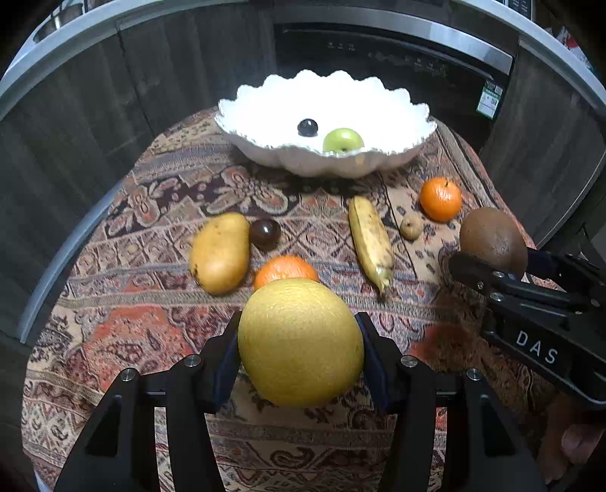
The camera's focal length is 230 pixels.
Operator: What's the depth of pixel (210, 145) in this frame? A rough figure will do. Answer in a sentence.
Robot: The range from the camera to pixel (210, 145) is 31 centimetres.
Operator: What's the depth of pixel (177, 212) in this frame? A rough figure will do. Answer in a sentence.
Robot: The range from the camera to pixel (177, 212) is 23 centimetres.
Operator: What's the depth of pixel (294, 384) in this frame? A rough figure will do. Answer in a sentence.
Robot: The range from the camera to pixel (294, 384) is 7 centimetres.
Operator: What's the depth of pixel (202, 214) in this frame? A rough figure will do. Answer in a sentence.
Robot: The range from the camera to pixel (202, 214) is 23 centimetres.
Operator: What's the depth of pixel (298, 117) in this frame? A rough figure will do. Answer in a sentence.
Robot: The range from the camera to pixel (298, 117) is 32 centimetres.
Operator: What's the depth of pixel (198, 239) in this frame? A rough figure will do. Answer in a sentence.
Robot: The range from the camera to pixel (198, 239) is 18 centimetres.
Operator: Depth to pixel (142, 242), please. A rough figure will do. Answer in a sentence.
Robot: Judging by eye, pixel (142, 242) is 21 centimetres from the camera.
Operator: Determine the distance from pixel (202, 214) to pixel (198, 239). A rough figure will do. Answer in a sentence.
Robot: Between pixel (202, 214) and pixel (198, 239), the distance is 6 centimetres.
